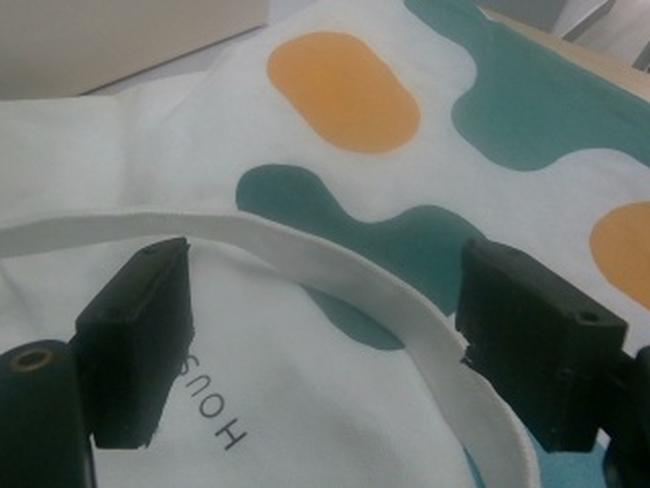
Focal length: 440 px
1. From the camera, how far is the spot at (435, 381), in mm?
165 mm
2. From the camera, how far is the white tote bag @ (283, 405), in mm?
161 mm
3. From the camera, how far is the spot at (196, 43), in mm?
335 mm
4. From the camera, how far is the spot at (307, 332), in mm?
176 mm
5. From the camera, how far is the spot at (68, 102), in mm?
261 mm
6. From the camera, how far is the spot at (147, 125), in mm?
237 mm
